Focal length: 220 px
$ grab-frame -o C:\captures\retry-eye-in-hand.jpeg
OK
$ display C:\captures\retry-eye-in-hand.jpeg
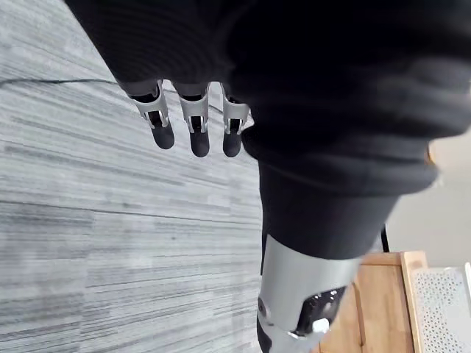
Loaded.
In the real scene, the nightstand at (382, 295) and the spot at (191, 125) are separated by 37.4 inches, point to point.
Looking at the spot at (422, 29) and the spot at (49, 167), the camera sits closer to the spot at (422, 29).
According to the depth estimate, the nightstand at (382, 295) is 31.6 inches from the camera.
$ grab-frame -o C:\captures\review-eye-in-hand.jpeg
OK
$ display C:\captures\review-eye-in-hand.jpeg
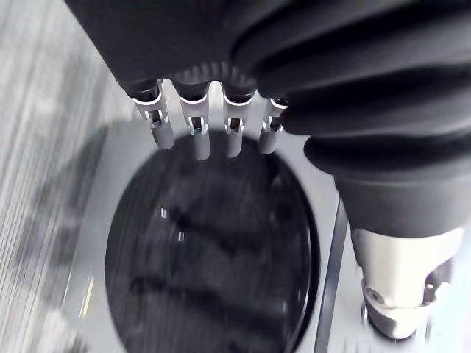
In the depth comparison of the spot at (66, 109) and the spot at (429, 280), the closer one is the spot at (429, 280).
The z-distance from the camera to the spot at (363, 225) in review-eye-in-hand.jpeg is 5.2 inches.
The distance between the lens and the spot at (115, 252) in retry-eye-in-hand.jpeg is 20.9 inches.
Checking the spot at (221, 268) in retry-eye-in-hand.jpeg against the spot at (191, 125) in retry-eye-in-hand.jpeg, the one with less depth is the spot at (191, 125) in retry-eye-in-hand.jpeg.
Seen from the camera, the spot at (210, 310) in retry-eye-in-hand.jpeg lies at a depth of 27.2 inches.
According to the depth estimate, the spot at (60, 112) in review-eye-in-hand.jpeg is 22.2 inches from the camera.
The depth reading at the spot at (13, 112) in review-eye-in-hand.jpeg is 19.3 inches.
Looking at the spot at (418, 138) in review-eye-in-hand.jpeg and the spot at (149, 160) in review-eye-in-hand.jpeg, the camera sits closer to the spot at (418, 138) in review-eye-in-hand.jpeg.
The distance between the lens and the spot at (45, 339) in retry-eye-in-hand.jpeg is 16.4 inches.
